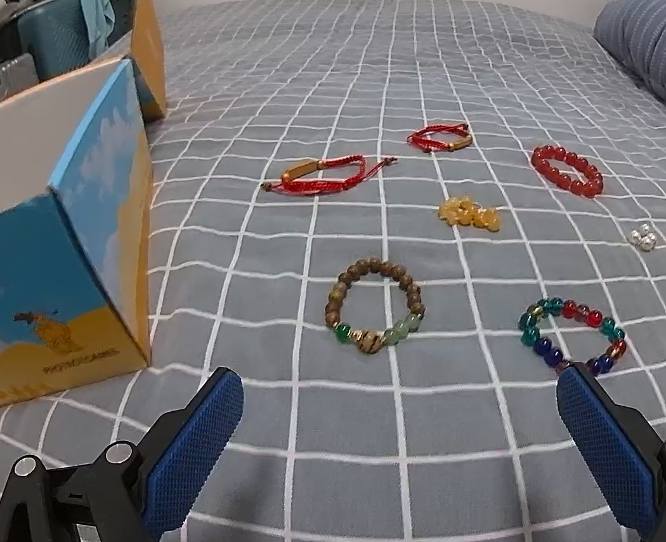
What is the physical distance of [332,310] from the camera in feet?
0.701

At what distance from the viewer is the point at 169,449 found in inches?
2.94

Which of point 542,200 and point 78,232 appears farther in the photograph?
point 542,200

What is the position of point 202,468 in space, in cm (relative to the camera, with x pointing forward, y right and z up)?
(8.5, -3.4, -4.9)

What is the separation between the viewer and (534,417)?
6.17 inches

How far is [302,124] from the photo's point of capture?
16.02 inches

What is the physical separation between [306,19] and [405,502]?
103.6 centimetres

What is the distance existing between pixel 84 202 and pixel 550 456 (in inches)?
9.39

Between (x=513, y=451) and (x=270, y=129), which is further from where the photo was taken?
(x=270, y=129)

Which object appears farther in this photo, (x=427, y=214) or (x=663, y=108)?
(x=663, y=108)

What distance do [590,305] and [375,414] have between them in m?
0.155

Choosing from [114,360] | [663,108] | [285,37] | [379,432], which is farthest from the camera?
[285,37]

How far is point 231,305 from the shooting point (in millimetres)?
223

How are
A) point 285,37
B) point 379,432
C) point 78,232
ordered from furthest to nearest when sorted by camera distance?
1. point 285,37
2. point 379,432
3. point 78,232

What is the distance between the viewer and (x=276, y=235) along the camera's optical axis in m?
0.266

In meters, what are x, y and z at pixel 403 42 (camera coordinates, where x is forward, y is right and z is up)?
(0.723, 0.134, 0.488)

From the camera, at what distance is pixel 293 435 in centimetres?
16.5

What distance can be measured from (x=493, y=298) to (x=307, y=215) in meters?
0.141

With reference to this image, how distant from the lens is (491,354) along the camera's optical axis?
0.189 m

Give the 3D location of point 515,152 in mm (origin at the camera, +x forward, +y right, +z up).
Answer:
(346, 180, 120)

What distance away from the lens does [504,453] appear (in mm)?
146

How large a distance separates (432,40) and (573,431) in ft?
2.887

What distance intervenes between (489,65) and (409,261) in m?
0.606
